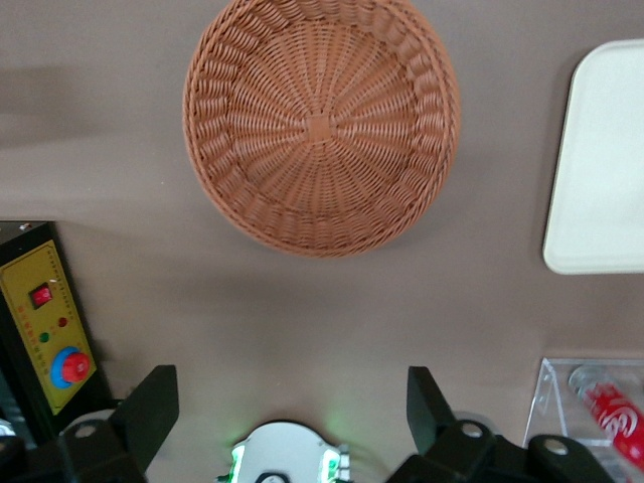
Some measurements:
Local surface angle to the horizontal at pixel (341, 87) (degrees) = 1 deg
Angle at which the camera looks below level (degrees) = 66 deg
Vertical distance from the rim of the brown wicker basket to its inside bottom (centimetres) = 4.5 cm
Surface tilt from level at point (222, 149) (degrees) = 58 deg
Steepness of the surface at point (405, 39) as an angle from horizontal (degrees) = 66 deg
